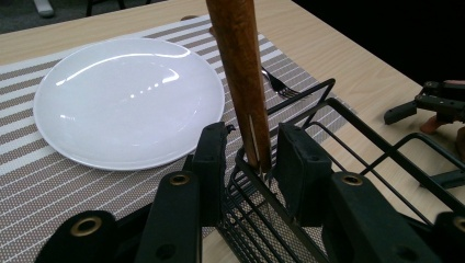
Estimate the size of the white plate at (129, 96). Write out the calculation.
True size ≈ 19.7 cm
Edges: (33, 111), (223, 97)
Apparent size = √((223 - 33)² + (111 - 97)²) = 191 px
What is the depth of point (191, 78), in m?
0.314
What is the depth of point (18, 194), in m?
0.206
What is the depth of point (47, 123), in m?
0.234
